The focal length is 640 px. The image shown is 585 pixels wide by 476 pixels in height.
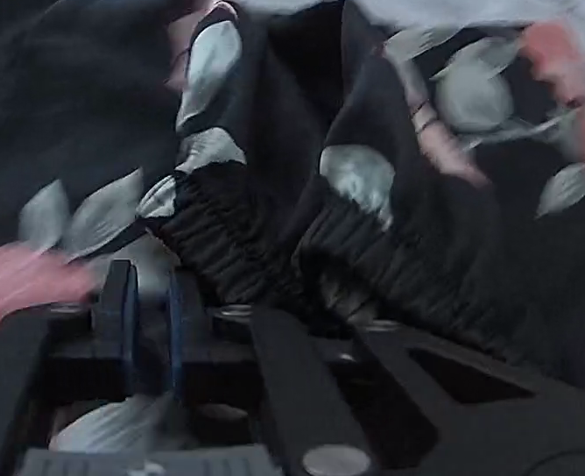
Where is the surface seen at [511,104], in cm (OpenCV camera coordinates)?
(7.4, -4.1, 20.8)

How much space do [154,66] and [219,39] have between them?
0.114 ft

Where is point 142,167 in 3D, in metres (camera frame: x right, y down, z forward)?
(-0.047, -0.022, 0.202)

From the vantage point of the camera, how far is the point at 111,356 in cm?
8.8

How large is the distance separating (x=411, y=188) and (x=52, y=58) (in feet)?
0.470

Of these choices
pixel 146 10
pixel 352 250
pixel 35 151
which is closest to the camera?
pixel 352 250

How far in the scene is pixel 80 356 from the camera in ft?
0.283

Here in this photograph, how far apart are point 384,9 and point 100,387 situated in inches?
8.89

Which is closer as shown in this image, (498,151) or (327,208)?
(327,208)

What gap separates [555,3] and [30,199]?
0.783 ft

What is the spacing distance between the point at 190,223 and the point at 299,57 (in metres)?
0.087

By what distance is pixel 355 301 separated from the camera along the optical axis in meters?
0.142

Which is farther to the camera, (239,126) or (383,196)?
(239,126)

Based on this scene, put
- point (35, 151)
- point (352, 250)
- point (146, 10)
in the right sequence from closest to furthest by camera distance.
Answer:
1. point (352, 250)
2. point (35, 151)
3. point (146, 10)

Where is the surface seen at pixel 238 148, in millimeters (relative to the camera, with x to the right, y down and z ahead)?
(-14, -24, 173)

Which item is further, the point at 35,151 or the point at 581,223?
the point at 35,151

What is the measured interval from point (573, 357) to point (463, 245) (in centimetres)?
4.4

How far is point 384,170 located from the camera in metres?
0.158

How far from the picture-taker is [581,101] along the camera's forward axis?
0.206 metres

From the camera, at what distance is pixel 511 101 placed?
8.20 inches

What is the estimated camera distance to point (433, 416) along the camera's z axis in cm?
7.1

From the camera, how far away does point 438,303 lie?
14.0 cm

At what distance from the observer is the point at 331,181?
154mm
